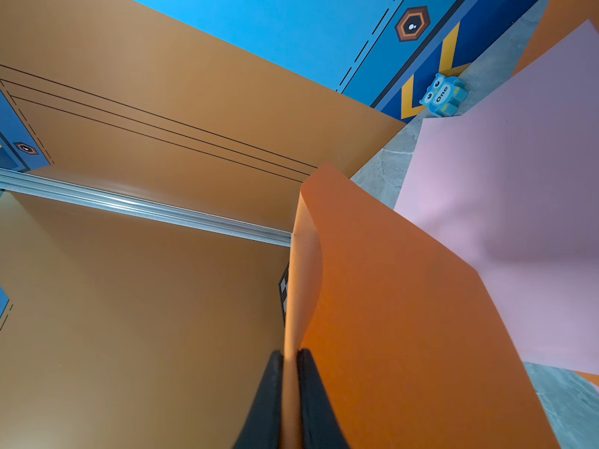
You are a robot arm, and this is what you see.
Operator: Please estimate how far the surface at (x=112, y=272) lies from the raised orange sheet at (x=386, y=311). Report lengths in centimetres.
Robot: 85.8 cm
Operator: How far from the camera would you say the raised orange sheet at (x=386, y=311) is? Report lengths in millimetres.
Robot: 160 mm
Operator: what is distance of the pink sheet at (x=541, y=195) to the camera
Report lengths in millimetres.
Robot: 284 mm
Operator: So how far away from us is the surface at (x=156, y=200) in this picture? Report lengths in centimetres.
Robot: 82.0 cm
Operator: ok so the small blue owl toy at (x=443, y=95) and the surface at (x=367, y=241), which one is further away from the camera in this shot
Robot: The small blue owl toy at (x=443, y=95)
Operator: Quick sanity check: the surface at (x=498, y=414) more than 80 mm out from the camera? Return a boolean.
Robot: True
